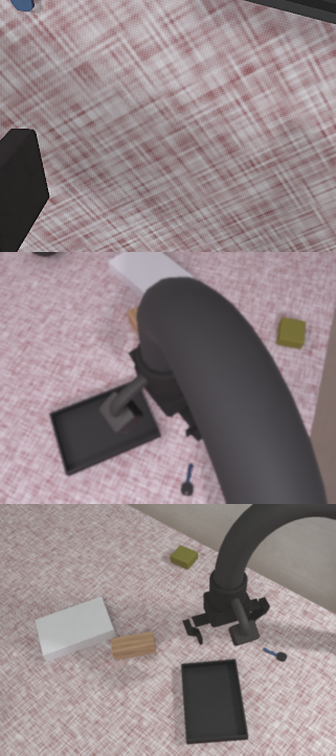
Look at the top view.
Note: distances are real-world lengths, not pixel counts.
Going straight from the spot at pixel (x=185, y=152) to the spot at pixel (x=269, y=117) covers 4.0 cm.
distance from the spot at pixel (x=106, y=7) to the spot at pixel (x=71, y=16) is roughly 1.4 cm
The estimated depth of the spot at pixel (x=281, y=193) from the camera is 19.4 cm.
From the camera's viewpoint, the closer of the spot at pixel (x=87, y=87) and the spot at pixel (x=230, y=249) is the spot at pixel (x=87, y=87).
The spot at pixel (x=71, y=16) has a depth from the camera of 16.1 cm.
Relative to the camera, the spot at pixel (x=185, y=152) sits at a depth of 18.8 cm.
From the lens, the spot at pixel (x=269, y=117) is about 17.3 cm away.
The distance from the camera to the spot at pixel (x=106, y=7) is 15.8 cm.
